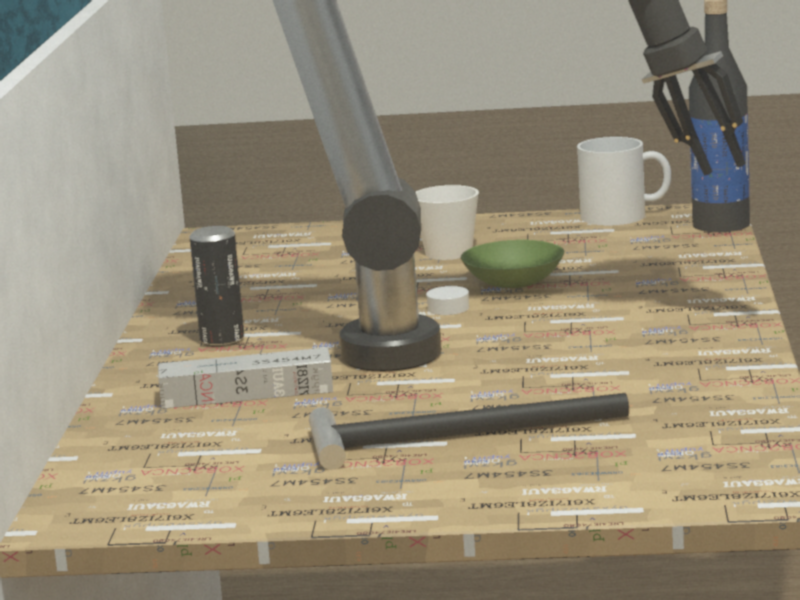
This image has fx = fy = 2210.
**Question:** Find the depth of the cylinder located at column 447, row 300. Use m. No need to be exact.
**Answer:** 2.6

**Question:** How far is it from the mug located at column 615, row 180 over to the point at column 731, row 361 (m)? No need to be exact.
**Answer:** 0.6

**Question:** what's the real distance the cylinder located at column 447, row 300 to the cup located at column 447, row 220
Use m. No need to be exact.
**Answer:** 0.2

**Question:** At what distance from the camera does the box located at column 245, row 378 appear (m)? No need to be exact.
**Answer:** 2.4

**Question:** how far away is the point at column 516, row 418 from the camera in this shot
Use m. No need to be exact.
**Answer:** 2.2

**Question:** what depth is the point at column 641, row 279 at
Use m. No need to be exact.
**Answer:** 2.7

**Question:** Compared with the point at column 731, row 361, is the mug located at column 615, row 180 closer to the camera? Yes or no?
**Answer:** no

